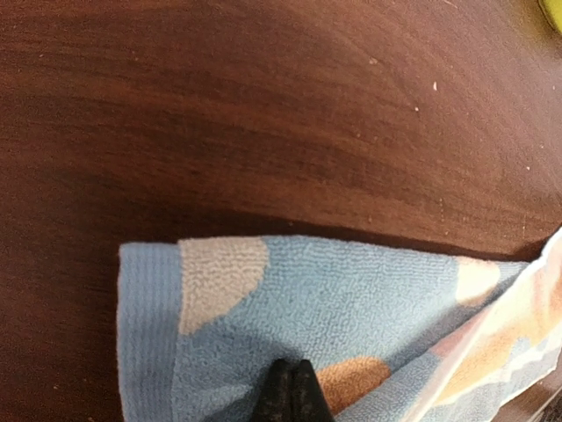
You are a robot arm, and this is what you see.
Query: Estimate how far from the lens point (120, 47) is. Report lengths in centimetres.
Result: It's roughly 6.9 centimetres from the lens.
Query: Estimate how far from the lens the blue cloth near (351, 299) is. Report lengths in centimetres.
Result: It's roughly 9.7 centimetres from the lens.
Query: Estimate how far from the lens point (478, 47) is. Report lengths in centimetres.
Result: It's roughly 13.8 centimetres from the lens.
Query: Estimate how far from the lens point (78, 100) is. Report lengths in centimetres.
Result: It's roughly 6.6 centimetres from the lens.
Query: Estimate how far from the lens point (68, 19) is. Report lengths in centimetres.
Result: It's roughly 6.0 centimetres from the lens.
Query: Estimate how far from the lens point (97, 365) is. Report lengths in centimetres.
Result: It's roughly 7.1 centimetres from the lens.
